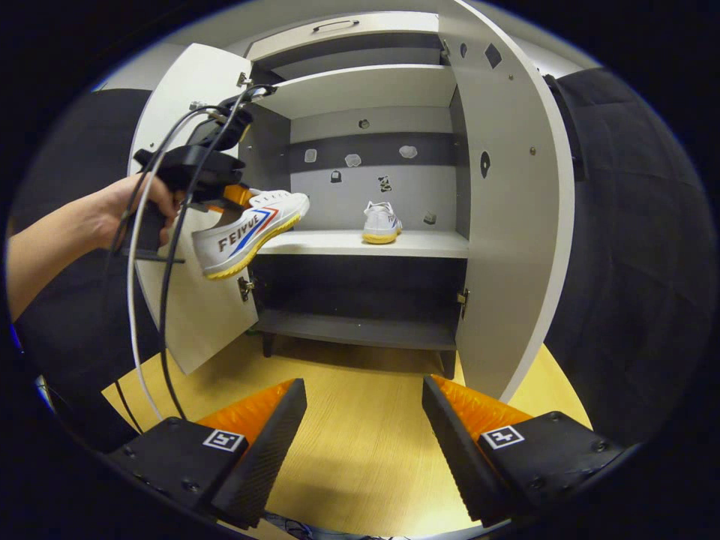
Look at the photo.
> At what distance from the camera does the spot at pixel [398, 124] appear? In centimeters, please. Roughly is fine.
That's 56 cm.
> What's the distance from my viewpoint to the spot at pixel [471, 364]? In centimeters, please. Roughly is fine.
29 cm, roughly.
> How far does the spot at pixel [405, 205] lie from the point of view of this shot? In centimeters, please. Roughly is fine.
Close to 64 cm.
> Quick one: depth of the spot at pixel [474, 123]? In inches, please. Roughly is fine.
Looks like 10 in.
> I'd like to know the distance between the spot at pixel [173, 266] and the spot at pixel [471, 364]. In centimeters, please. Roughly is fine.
My estimate is 49 cm.
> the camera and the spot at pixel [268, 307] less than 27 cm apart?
no
